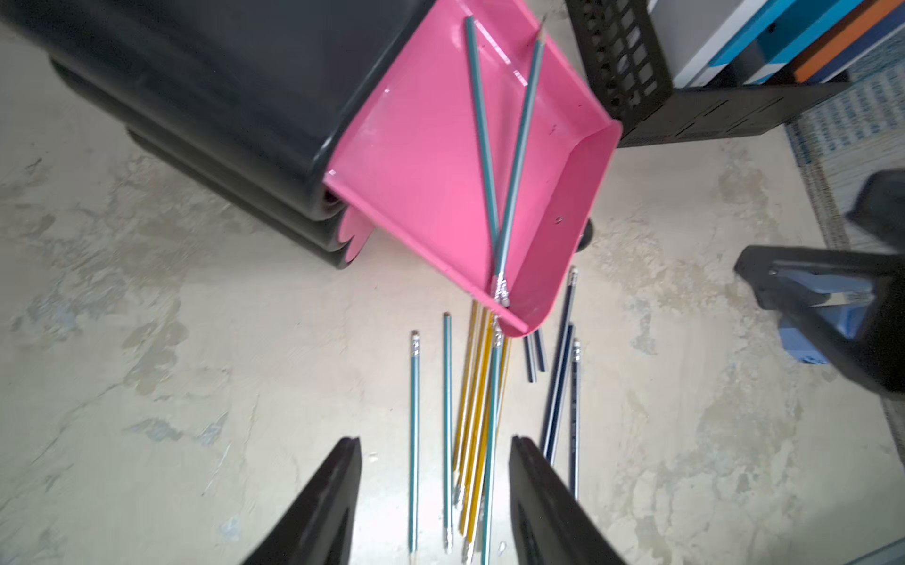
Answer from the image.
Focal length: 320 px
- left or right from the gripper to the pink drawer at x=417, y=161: Left.
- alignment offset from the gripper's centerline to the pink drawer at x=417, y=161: 14 millimetres left, 59 millimetres up.
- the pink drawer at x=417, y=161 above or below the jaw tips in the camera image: Above.
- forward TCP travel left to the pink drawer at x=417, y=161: 139 millimetres.
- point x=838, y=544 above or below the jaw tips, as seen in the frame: Below.
